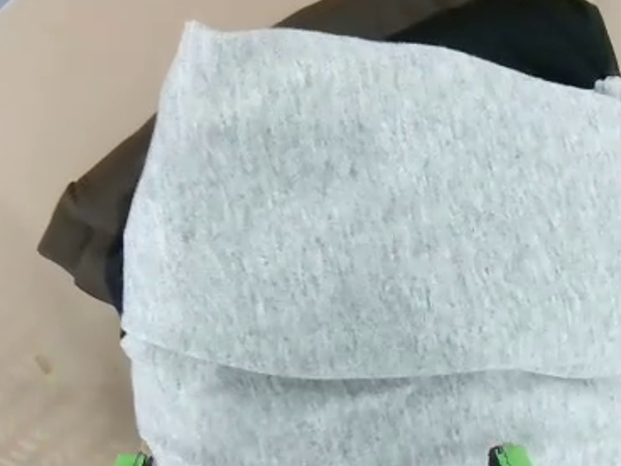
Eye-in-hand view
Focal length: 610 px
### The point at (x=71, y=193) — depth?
269 mm

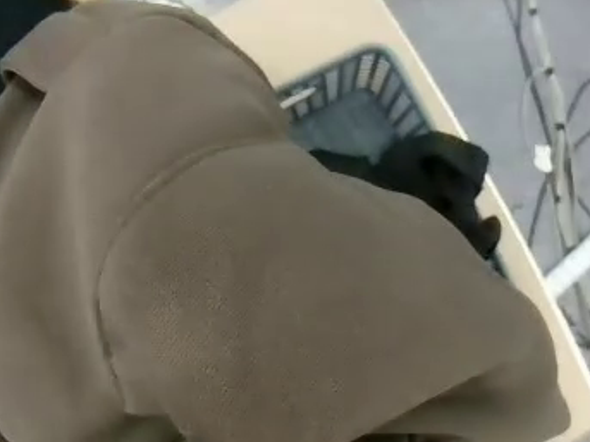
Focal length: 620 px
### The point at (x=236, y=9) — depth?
644 mm

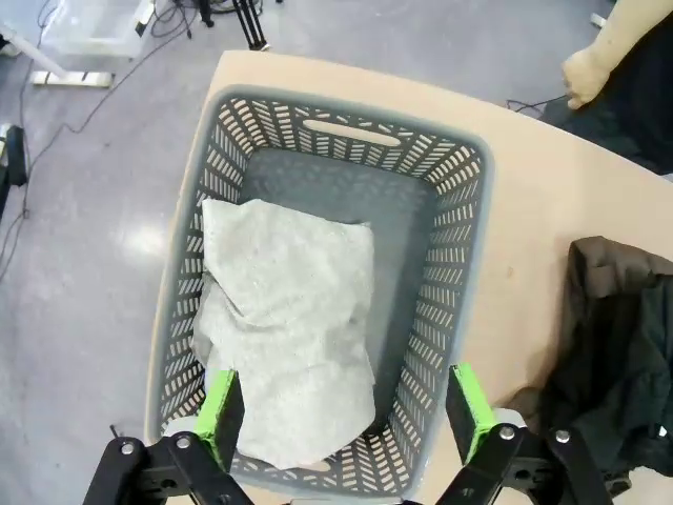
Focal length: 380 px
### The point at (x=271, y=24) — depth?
1272 mm

